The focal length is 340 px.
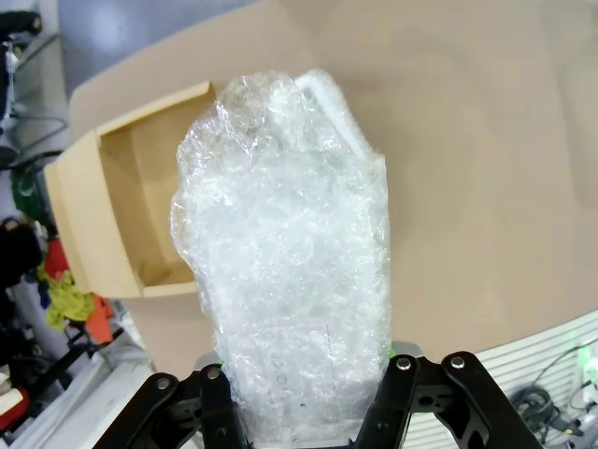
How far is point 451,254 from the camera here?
45.4cm

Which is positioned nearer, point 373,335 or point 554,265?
point 373,335

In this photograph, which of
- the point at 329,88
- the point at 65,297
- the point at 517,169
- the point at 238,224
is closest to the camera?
the point at 238,224

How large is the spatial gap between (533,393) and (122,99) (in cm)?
105.7

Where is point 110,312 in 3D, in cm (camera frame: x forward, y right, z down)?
(149.1, -97.0, 41.7)

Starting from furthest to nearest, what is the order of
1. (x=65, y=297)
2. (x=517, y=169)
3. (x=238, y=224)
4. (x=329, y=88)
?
(x=65, y=297) > (x=517, y=169) > (x=329, y=88) > (x=238, y=224)

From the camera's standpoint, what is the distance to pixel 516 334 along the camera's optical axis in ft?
1.548

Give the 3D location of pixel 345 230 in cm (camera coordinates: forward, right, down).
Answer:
(8.8, 1.1, 0.0)

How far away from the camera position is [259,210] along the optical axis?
0.086m

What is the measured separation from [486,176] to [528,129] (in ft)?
0.325

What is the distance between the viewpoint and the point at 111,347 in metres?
1.695

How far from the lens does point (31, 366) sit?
5.577 ft

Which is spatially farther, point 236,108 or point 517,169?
point 517,169

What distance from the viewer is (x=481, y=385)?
3.43 inches

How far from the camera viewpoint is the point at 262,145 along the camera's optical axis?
0.280ft

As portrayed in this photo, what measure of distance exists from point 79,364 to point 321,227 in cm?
229.0

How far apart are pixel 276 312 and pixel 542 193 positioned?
48.9 centimetres

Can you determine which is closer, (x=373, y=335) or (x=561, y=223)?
(x=373, y=335)

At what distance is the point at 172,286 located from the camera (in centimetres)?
42.0

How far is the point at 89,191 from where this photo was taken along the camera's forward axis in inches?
16.23

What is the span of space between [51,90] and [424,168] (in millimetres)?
1962

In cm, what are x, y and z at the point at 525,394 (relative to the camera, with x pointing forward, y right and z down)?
(62.1, 53.3, 39.3)

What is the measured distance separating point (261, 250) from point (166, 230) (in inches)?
17.78
